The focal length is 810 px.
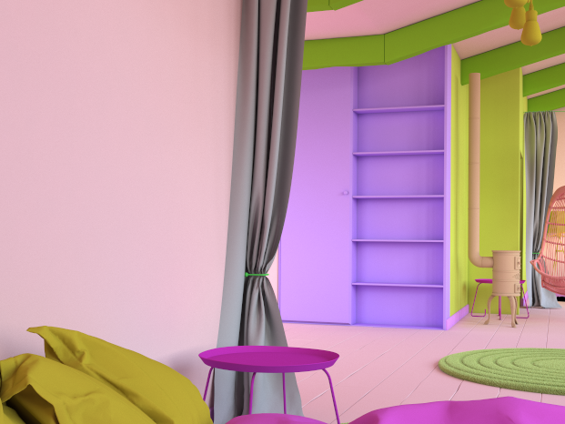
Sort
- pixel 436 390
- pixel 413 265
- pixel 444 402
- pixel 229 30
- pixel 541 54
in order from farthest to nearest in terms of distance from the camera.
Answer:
pixel 541 54 > pixel 413 265 > pixel 436 390 > pixel 229 30 > pixel 444 402

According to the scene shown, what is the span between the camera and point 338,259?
8.77 m

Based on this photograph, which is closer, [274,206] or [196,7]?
[196,7]

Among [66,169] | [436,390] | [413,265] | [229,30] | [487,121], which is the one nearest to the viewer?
[66,169]

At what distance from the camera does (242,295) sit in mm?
4183

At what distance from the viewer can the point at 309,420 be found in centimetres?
247

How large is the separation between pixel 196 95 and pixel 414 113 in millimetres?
5364

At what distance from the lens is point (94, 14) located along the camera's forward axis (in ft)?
9.69

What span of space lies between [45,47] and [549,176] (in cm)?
1002

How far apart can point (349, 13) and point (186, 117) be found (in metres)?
3.84

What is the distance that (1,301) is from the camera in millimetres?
2440

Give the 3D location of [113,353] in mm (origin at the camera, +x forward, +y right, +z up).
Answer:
(2327, -493, -412)

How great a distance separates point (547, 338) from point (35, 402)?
22.7ft

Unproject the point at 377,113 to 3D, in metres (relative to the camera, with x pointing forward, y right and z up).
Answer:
(8.94, 1.04, 1.09)

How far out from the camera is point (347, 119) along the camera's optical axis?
28.8 feet

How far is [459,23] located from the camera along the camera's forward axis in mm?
7671

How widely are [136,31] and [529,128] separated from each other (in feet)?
30.8

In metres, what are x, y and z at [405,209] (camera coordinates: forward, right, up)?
(8.81, 1.33, 0.02)

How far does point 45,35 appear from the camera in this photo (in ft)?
8.74

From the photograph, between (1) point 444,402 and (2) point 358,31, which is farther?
(2) point 358,31

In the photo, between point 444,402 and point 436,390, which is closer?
point 444,402

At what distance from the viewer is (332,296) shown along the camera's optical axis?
878 centimetres

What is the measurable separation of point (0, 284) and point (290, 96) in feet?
7.34
